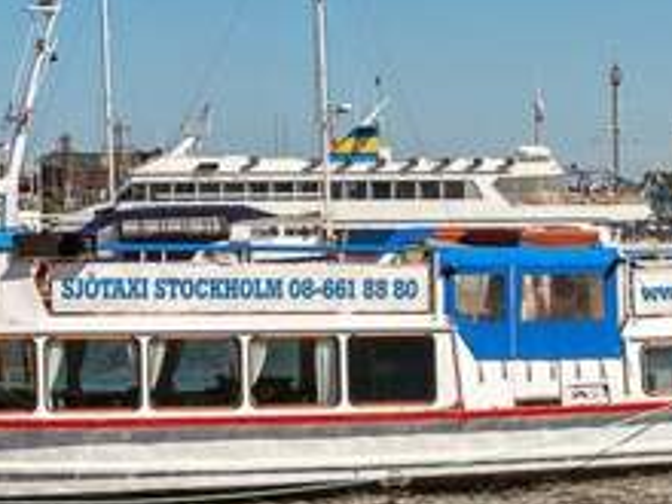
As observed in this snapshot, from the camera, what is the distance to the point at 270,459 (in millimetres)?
22949

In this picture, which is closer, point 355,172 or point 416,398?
point 416,398

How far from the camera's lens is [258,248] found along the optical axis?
24118 millimetres

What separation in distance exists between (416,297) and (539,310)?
2.12 meters

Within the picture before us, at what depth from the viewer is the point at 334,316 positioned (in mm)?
23768

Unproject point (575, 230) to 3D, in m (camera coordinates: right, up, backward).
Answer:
(4.19, 0.36, -27.14)

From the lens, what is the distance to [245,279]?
23496 mm

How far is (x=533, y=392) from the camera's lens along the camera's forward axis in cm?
2462

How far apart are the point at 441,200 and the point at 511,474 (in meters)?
56.2

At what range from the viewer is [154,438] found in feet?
73.7

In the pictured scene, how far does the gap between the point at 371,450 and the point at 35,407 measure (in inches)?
203

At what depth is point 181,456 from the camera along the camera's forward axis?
22.6m

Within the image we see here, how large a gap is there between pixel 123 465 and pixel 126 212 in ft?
14.9

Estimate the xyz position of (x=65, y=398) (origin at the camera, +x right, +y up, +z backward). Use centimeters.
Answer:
(-395, -214, -2233)

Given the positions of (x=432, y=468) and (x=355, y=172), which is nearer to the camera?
(x=432, y=468)

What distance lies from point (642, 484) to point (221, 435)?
6.89m

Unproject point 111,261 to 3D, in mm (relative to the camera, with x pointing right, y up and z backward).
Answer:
(-3389, -143, -23176)

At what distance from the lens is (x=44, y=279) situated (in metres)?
22.6

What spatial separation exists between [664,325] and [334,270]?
577 centimetres

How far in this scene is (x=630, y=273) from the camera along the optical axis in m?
25.6
